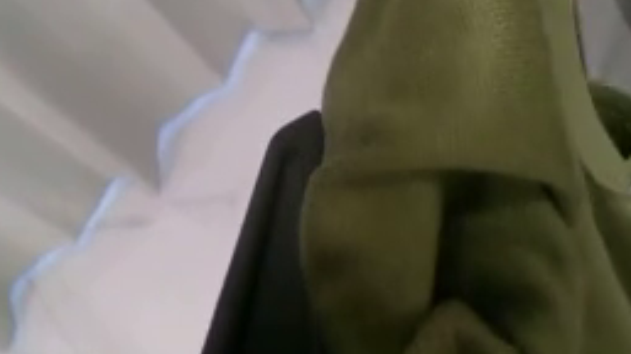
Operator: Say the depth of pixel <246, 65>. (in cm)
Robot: about 156.4cm
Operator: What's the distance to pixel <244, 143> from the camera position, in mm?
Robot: about 1476mm
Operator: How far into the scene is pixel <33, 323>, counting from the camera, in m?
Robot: about 1.472m
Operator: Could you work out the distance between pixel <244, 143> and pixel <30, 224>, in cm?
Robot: about 42.4cm
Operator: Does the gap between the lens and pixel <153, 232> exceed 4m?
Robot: no
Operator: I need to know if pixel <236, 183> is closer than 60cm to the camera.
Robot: no
